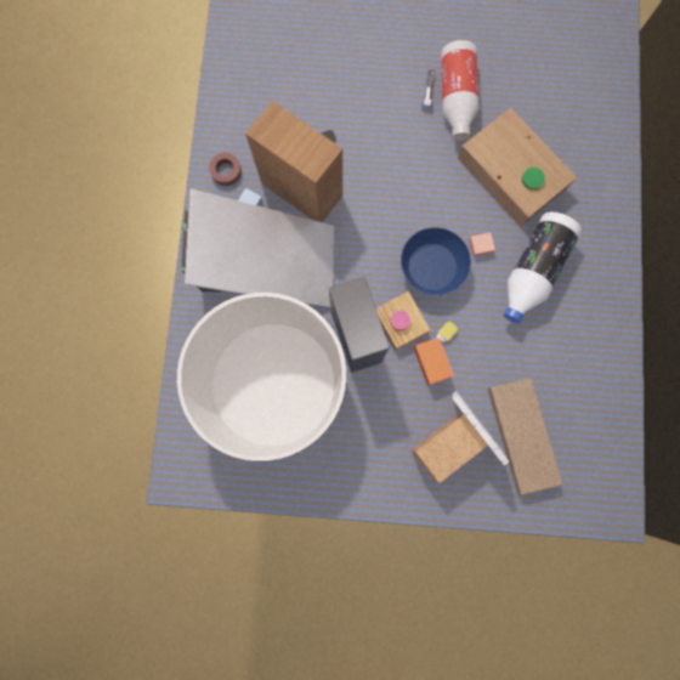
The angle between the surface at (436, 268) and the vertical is 90°.
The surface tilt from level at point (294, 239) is 35°.
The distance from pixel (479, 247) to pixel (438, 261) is 3 inches.
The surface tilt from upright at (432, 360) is 90°.
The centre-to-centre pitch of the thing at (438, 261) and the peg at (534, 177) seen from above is 9 inches.
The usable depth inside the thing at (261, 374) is 6 inches.
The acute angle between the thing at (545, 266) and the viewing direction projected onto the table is 31°.
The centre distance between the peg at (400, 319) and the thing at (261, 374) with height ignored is 9 inches.
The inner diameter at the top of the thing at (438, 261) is 4 inches.
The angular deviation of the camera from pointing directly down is 10°.
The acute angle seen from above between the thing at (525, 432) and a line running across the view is 76°.
